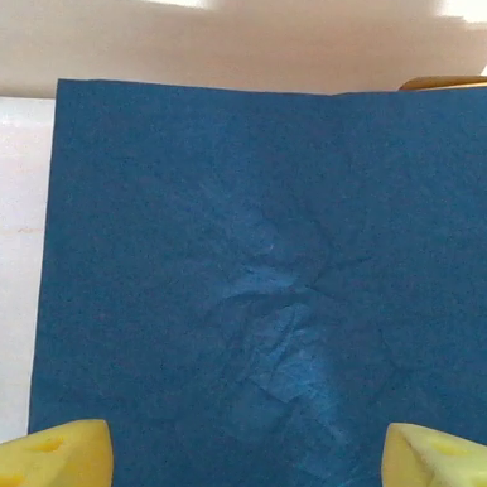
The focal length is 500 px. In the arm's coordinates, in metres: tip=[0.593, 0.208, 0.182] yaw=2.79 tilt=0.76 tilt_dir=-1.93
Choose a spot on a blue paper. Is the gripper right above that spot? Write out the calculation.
Blue paper: pixel (285, 275)
Going straight down, the gripper lands at: (246, 434)
Offset right in the image ≈ 0.015 m
Offset up in the image ≈ 0.059 m
Image right, in the arm's axes = (cos(yaw), sin(yaw)) = (cos(2.79), sin(2.79)) = (-0.939, 0.344)
Image up, in the arm's axes = (-sin(yaw), cos(yaw)) = (-0.344, -0.939)
Move = offset right × image right + offset up × image up = 0.015 × (-0.939, 0.344) + 0.059 × (-0.344, -0.939) = (-0.034, -0.050) m
Target = tip + move = (0.593, 0.208) + (-0.034, -0.050) = (0.559, 0.158) m
Distance to move = √((-0.034)² + (-0.050)²) = 0.060 m
Lined up (within 0.02 m)? 0.060 ≥ 0.02, so no
